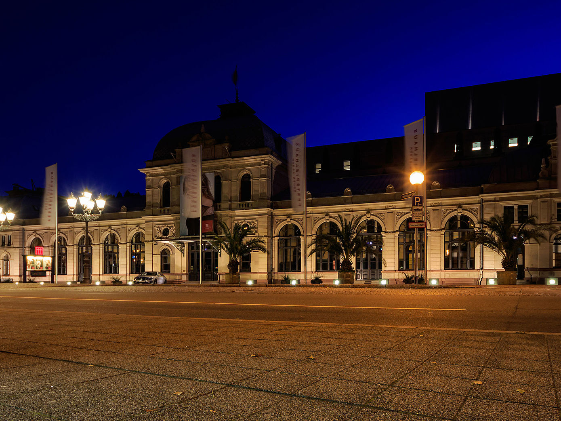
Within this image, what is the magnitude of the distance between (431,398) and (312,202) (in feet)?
142

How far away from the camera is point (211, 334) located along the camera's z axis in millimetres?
10312

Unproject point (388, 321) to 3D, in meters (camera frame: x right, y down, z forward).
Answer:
(2.77, 2.84, 12.17)

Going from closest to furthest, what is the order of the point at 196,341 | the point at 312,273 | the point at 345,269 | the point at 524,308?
1. the point at 196,341
2. the point at 524,308
3. the point at 345,269
4. the point at 312,273

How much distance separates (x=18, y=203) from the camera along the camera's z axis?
71148 millimetres

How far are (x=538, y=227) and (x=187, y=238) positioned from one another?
32.4 m

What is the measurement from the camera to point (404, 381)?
5861mm

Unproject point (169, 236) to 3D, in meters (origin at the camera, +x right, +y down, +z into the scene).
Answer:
(-11.70, 2.82, 52.76)

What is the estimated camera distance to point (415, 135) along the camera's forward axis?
33.9 meters

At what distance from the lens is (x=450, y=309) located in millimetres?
14891

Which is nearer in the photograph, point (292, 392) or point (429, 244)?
point (292, 392)

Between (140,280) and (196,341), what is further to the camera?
(140,280)

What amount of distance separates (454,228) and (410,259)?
4899mm

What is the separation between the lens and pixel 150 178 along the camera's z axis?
182ft

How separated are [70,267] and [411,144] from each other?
4589cm

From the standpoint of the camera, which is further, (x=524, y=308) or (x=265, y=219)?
(x=265, y=219)

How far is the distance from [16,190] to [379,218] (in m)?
56.4

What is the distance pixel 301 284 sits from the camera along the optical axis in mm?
40026

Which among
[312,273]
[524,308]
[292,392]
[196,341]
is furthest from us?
[312,273]

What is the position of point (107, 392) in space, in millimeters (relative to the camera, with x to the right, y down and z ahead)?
(-2010, 2126, 5867)

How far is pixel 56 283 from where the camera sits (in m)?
51.1

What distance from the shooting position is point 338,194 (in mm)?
50055

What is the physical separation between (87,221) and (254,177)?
17022 millimetres
